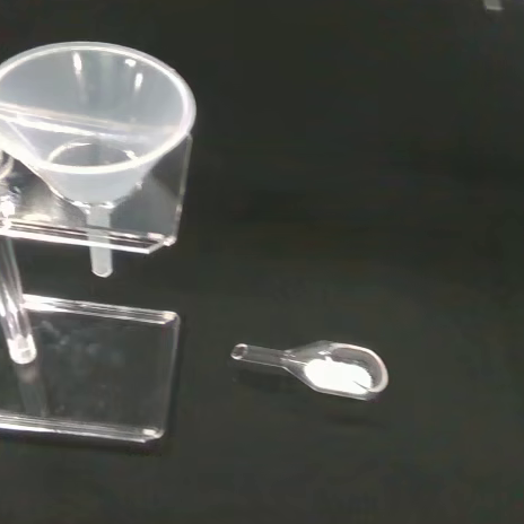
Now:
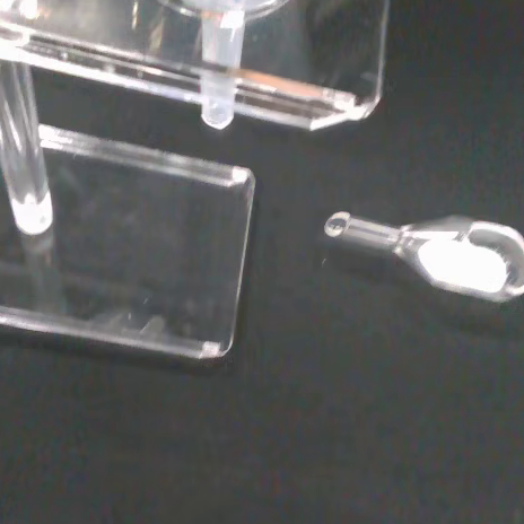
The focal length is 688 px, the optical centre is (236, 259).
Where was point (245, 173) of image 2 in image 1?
[173, 314]
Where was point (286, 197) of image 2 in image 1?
[203, 328]
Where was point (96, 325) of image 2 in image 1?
[67, 424]
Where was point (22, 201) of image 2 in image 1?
[14, 338]
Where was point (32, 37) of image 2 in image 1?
[11, 223]
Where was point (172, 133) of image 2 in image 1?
[122, 292]
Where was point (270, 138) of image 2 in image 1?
[192, 290]
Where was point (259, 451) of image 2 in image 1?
[184, 505]
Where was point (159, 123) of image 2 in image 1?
[113, 286]
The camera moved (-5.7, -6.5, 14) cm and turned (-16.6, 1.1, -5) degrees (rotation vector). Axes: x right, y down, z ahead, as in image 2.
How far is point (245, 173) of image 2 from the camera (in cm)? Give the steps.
Same point in image 1: (173, 314)
Lens distortion: small
Without the rotation = (173, 314) rotated by (16.6, -1.1, 5) degrees = (162, 106)
Parallax in x = 162 − 245 = -83 px
Pixels from centre = 162 − 236 = -74 px
Depth = (focal length × move right − pixels from centre × move ahead) ÷ parallax = (688 × (-5.7) − (-74) × 14) ÷ (-83) = (-3921.6 − (-1036)) ÷ (-83) = -2885.6 ÷ (-83) = 34.8 cm
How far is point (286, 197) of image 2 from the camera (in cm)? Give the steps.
Same point in image 1: (203, 328)
Lens distortion: small
Without the rotation = (203, 328) rotated by (16.6, -1.1, 5) degrees = (192, 123)
Parallax in x = 192 − 286 = -94 px
Pixels from centre = 192 − 236 = -44 px
Depth = (focal length × move right − pixels from centre × move ahead) ÷ parallax = (688 × (-5.7) − (-44) × 14) ÷ (-94) = (-3921.6 − (-616)) ÷ (-94) = -3305.6 ÷ (-94) = 35.2 cm
